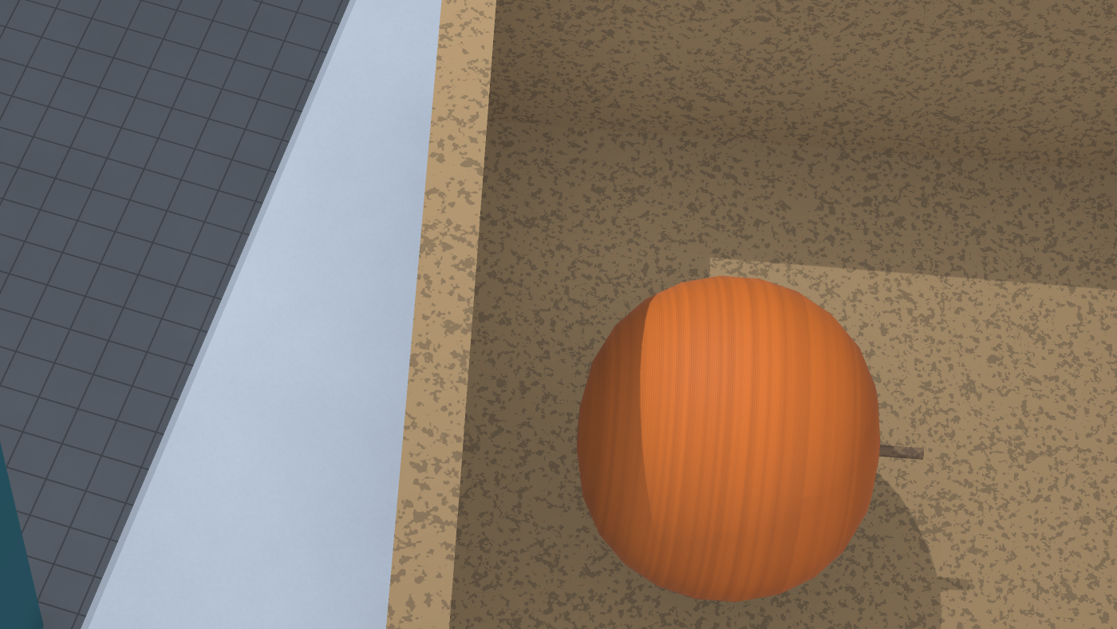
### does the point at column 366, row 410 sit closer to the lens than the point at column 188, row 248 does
Yes.

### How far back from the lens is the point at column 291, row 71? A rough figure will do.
162 cm.

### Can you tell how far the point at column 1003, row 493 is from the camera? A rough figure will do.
59 cm.

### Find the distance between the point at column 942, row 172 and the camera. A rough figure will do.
64 cm.

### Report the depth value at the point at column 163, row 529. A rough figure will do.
58 cm.

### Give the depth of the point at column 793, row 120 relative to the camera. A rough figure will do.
63 cm.

